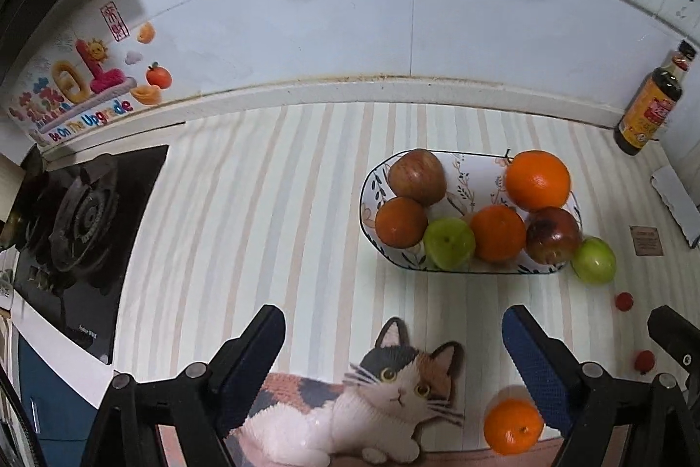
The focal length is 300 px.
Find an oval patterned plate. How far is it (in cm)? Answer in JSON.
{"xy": [465, 170], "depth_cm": 37.4}
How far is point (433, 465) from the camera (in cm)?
23.8
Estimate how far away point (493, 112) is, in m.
0.440
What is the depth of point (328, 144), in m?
0.414
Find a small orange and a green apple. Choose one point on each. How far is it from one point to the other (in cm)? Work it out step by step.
Small orange: pixel (512, 425), depth ≈ 21.7 cm
Green apple: pixel (449, 243), depth ≈ 27.8 cm
Gap across the image ≈ 18.0 cm
Depth gap = 27.8 − 21.7 = 6.1 cm
Distance = √(gap across the image² + depth gap²) = √(18.0² + 6.1²) = 19.0 cm
